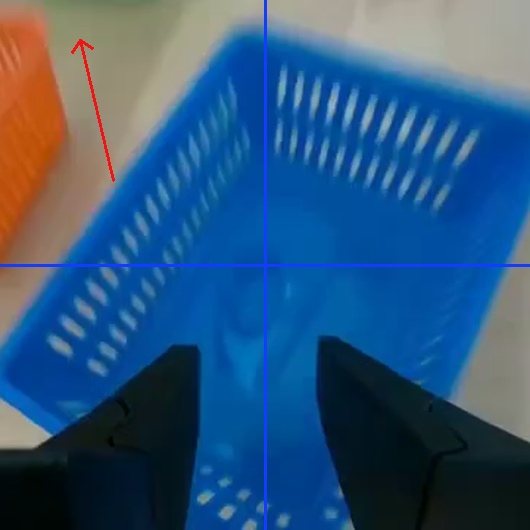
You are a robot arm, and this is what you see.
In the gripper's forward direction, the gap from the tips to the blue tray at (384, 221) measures 4in.
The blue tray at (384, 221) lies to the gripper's right.
